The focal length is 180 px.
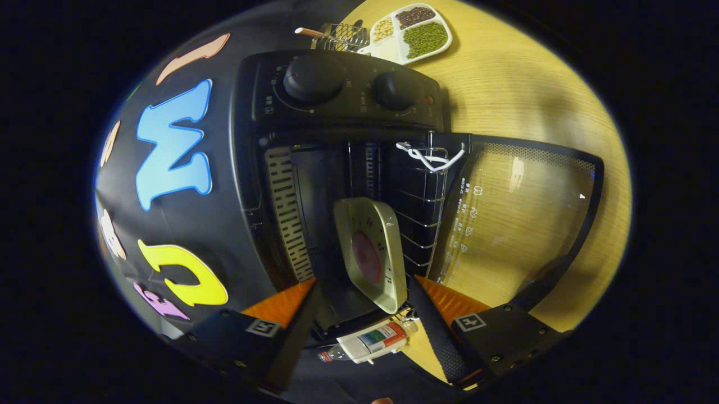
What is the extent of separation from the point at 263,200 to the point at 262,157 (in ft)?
0.10

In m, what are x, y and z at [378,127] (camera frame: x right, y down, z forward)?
(0.013, -0.066, 0.120)

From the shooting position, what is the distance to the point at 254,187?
0.304 ft

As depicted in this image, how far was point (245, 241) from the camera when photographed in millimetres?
354

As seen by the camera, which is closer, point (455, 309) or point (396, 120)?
point (455, 309)

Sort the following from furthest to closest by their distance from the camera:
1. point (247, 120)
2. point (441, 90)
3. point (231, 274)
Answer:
1. point (231, 274)
2. point (441, 90)
3. point (247, 120)

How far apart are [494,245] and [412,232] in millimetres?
80

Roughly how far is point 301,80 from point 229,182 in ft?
1.12

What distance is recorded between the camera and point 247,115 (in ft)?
0.24

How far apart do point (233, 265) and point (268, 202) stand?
1.319ft

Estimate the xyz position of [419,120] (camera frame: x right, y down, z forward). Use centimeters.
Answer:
(5.0, -8.3, 13.2)

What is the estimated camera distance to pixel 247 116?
0.07m

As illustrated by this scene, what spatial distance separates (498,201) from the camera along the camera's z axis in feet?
0.37

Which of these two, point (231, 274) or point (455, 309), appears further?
point (231, 274)

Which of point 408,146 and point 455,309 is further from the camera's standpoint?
point 408,146

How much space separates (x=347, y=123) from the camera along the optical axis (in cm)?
10.8

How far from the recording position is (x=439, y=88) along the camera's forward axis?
0.13m

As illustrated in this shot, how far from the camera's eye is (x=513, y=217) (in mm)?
102

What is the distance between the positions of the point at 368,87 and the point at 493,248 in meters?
0.18

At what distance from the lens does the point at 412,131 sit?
0.443 ft

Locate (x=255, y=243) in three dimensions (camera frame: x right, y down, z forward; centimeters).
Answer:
(-6.9, 2.8, 10.1)

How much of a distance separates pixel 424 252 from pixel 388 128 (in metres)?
0.13

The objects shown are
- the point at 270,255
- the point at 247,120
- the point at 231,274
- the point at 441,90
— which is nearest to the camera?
the point at 247,120
